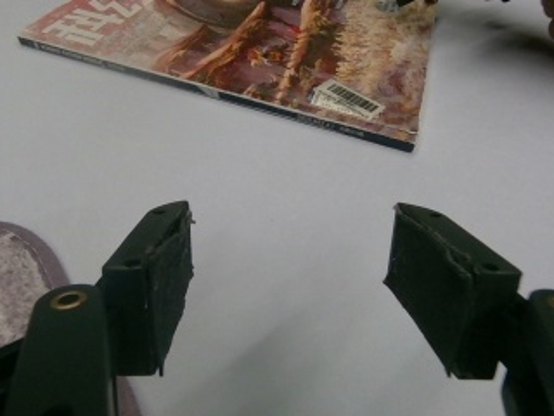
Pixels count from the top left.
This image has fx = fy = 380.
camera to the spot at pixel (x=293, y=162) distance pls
19.7 centimetres
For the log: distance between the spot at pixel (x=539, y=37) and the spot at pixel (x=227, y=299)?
34.0 centimetres
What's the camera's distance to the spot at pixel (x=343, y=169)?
19.7 centimetres
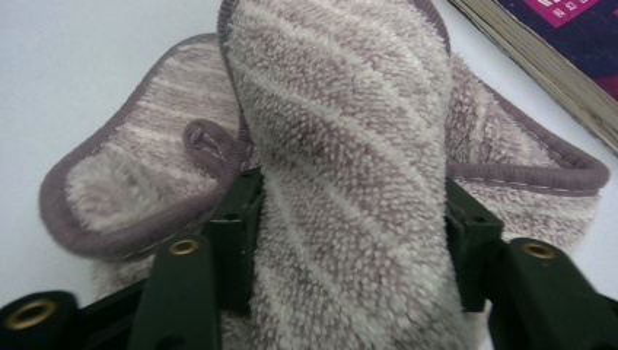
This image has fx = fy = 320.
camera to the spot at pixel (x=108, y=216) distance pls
9.6 centimetres
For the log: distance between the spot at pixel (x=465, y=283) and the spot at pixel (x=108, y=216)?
10.1 centimetres
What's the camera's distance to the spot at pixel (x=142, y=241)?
9.1 centimetres
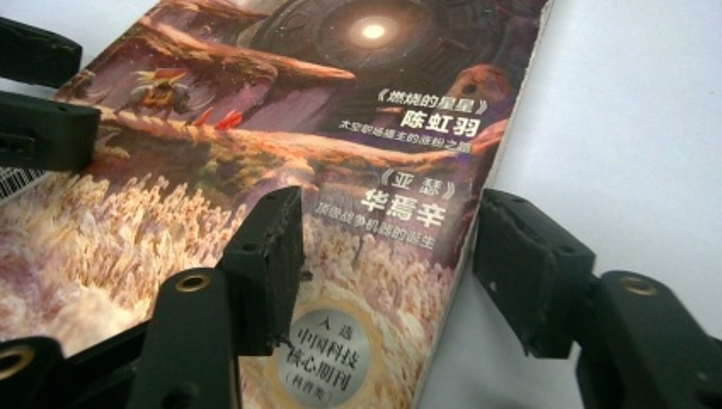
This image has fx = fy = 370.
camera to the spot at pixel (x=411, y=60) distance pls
12.8 centimetres
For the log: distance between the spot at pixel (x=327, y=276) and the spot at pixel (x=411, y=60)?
8.1 centimetres
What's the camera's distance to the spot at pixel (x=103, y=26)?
19.1 centimetres
